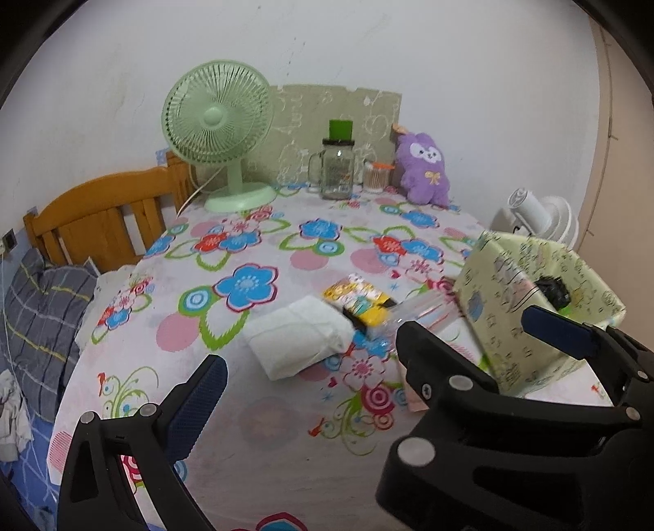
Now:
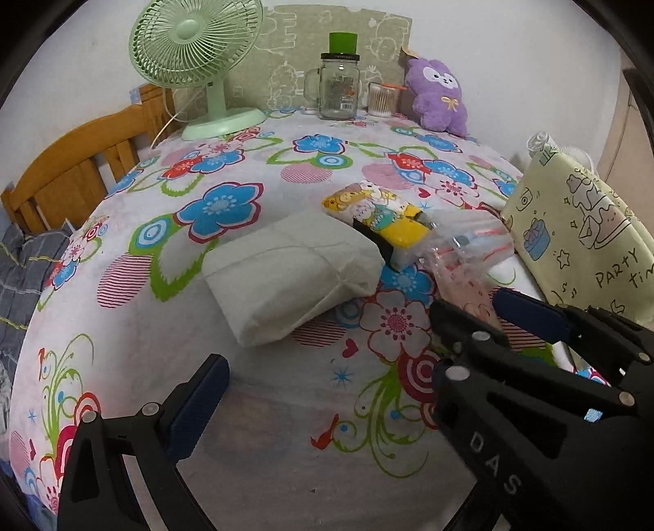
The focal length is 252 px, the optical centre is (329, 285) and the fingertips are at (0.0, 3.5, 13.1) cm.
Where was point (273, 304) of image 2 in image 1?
[289, 356]
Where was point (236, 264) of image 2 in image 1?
[265, 332]
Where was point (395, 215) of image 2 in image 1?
[370, 304]
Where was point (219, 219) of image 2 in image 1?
[248, 295]
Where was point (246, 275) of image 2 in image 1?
[272, 338]
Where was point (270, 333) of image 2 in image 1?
[287, 372]
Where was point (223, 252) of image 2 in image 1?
[256, 323]
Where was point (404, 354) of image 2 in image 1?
[365, 386]
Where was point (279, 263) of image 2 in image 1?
[292, 332]
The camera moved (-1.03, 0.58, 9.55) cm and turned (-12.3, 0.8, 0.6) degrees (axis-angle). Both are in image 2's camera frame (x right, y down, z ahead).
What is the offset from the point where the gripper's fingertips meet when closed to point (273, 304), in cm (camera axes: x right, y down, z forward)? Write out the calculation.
In image 1: (289, 356)
Lens distortion: too large to triangulate
Estimated depth ≈ 11.1 cm
Right of the camera = (x - centre x) × depth / focal length = (273 - 329) × 11.1 / 252 = -2.5 cm
Down from the camera = (y - centre y) × depth / focal length = (304 - 285) × 11.1 / 252 = 0.8 cm
Offset = (right, down, depth) - fingertips = (-2.5, 0.8, 11.1) - (0.0, 3.5, 13.1) = (-2.5, -2.7, -2.0) cm
Would closing now pinch that exact spot? no
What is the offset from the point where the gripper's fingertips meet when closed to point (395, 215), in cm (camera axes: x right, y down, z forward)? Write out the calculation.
In image 1: (370, 304)
Lens distortion: too large to triangulate
Estimated depth ≈ 15.5 cm
Right of the camera ≈ 4.2 cm
Down from the camera ≈ -4.5 cm
Offset = (right, down, depth) - fingertips = (4.2, -4.5, 15.5) - (0.0, 3.5, 13.1) = (4.2, -8.0, 2.4) cm
Would closing now pinch that exact spot? no
